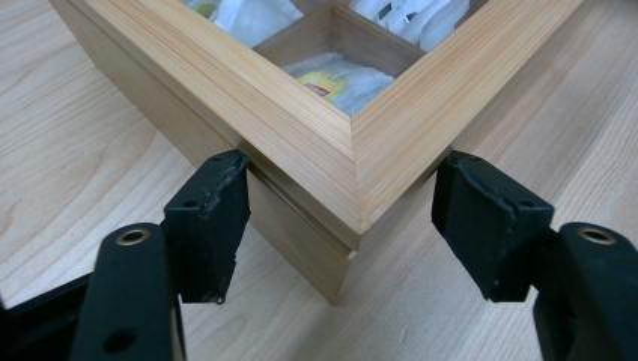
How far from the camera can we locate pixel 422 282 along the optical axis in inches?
6.10

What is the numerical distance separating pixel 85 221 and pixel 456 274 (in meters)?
0.190

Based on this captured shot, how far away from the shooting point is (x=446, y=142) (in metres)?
0.085

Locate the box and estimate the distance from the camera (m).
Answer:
(301, 113), 0.086 m

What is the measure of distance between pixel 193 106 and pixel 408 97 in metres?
0.063

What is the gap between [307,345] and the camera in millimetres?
141

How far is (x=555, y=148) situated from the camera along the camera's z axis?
7.72 inches

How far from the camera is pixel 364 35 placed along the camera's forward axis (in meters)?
0.138

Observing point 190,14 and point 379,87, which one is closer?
point 190,14

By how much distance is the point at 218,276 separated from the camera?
0.079 metres

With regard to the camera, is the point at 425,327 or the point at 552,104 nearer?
the point at 425,327

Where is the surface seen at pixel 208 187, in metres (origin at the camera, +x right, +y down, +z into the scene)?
(-0.027, 0.002, 0.078)

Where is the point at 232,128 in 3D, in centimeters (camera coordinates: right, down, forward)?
(-2.3, -1.4, 8.6)

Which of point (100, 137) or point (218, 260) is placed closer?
point (218, 260)

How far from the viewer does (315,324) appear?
0.477 ft

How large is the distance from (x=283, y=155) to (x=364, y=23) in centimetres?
8.6

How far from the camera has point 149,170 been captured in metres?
0.184

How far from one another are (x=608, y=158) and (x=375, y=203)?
0.199 metres
